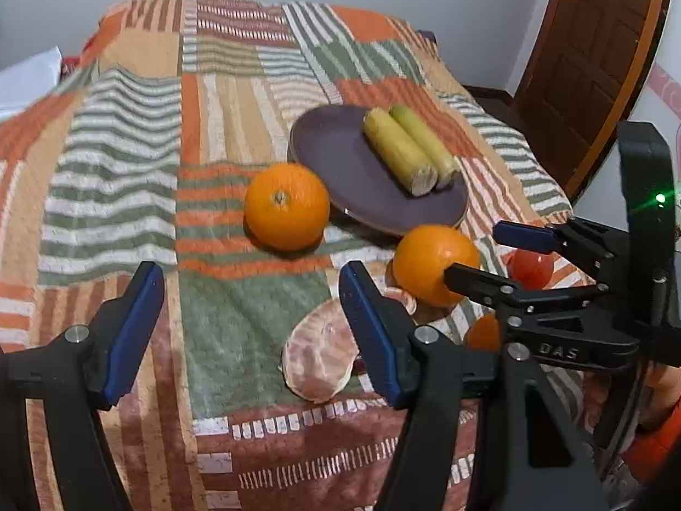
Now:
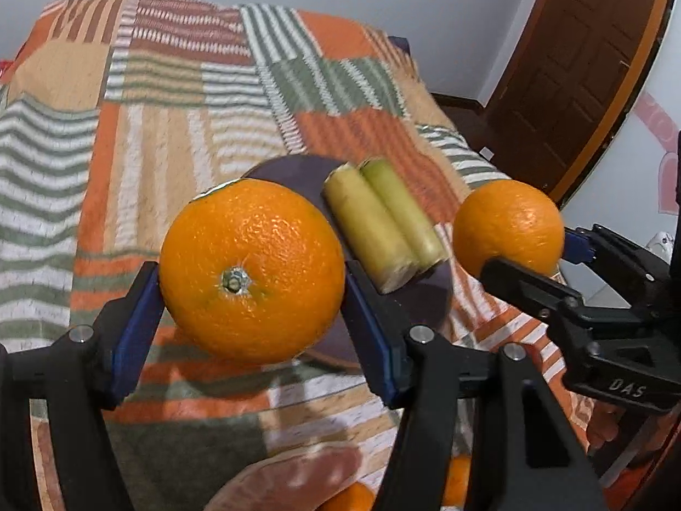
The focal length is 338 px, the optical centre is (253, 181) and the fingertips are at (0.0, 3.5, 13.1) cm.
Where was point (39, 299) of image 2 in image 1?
[152, 191]
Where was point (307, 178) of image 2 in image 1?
[347, 119]
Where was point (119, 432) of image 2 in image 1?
[216, 284]
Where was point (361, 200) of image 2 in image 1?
[390, 129]
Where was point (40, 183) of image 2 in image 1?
[142, 124]
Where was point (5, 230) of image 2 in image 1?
[117, 151]
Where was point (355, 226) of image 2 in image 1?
[385, 146]
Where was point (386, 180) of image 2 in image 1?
[410, 118]
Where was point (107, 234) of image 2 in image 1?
[202, 153]
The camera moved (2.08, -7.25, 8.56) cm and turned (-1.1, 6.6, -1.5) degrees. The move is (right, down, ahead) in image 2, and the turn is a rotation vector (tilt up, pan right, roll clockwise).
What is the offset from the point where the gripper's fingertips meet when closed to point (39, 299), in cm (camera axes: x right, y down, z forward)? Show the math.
Same point in image 1: (152, 191)
Lens distortion: too large to triangulate
Depth ≈ 17.1 cm
Right of the camera ≈ -13.4 cm
Down from the camera ≈ 7.4 cm
Offset = (right, down, depth) − fingertips = (-13.4, 7.4, 17.1) − (0.0, 3.5, 13.1) = (-13.4, 3.9, 4.0) cm
Would closing now pinch that exact spot? no
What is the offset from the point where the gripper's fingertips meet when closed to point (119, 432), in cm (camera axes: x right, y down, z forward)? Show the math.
Same point in image 1: (216, 284)
Lens distortion: too large to triangulate
Depth ≈ 13.5 cm
Right of the camera ≈ -7.3 cm
Down from the camera ≈ 13.7 cm
Offset = (right, down, depth) − fingertips = (-7.3, 13.7, 13.5) − (0.0, 3.5, 13.1) = (-7.3, 10.2, 0.4) cm
Would closing now pinch that exact spot? no
